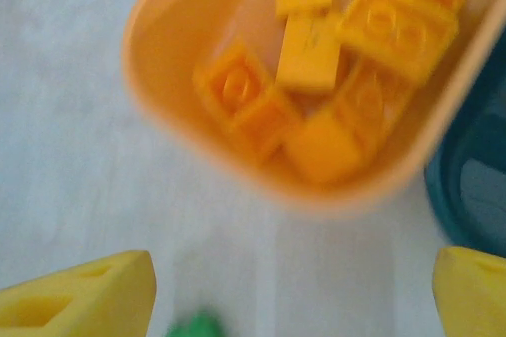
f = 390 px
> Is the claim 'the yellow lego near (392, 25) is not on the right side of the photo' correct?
No
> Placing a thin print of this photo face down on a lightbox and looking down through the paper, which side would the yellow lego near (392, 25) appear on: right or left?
Left
